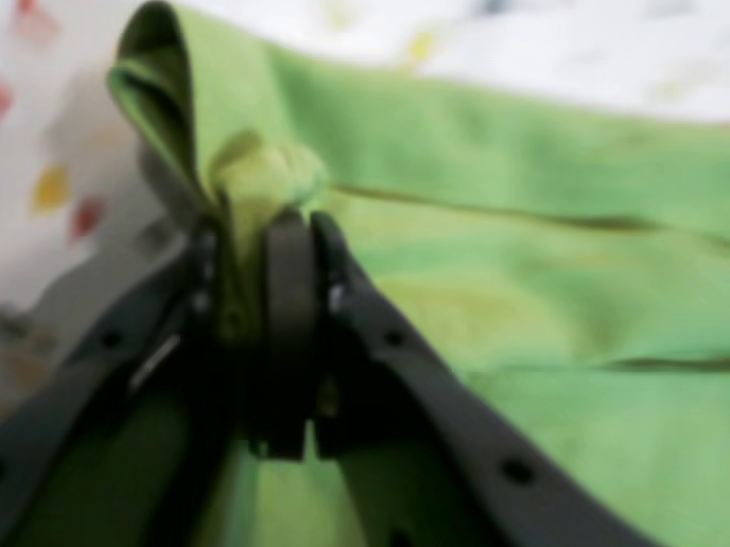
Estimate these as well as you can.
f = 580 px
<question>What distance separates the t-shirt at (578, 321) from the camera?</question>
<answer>0.165 meters.</answer>
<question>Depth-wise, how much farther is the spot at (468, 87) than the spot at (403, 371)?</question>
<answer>0.071 meters.</answer>
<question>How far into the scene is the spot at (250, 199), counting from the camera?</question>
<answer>0.108 meters.</answer>
